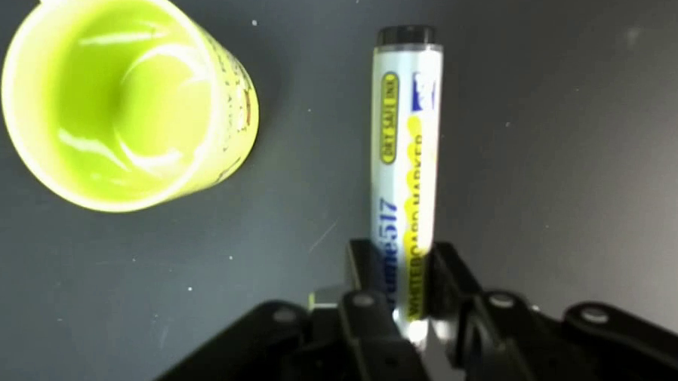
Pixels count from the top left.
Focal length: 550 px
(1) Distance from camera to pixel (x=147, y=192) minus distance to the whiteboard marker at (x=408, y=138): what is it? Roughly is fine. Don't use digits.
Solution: eighty-one millimetres
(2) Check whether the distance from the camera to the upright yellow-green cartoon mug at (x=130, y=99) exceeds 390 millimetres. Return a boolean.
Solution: false
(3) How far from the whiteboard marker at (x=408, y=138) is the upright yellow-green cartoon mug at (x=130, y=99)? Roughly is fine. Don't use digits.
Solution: one hundred ninety-four millimetres
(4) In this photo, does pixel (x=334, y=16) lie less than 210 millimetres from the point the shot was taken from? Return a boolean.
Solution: false
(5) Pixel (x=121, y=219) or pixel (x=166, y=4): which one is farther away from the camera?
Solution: pixel (x=121, y=219)
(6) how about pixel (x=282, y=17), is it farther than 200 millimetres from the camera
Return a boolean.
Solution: true
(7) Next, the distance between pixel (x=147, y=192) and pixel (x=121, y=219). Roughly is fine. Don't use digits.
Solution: eighty-seven millimetres
